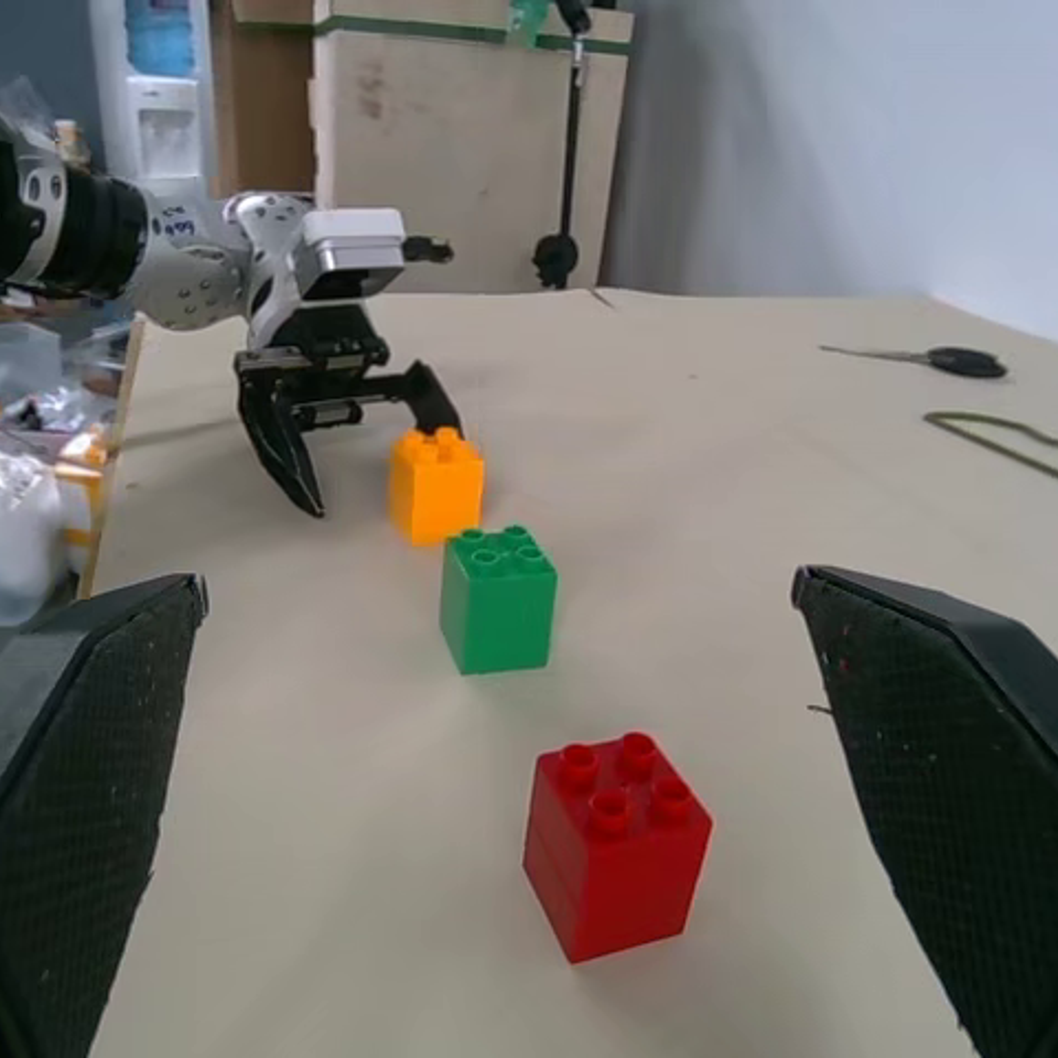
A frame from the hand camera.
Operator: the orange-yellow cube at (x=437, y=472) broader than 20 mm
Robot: yes
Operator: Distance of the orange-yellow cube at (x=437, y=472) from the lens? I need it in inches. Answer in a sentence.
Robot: From the viewpoint of this photo, the orange-yellow cube at (x=437, y=472) is 14.2 in away.
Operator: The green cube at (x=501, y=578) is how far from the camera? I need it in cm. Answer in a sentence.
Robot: In this image, the depth of the green cube at (x=501, y=578) is roughly 28.2 cm.
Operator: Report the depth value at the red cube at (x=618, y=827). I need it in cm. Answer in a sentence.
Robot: The red cube at (x=618, y=827) sits 18.8 cm from the camera.
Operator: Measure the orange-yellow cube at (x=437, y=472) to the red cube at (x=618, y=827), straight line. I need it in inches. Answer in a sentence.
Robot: The distance of the orange-yellow cube at (x=437, y=472) from the red cube at (x=618, y=827) is about 7.8 in.
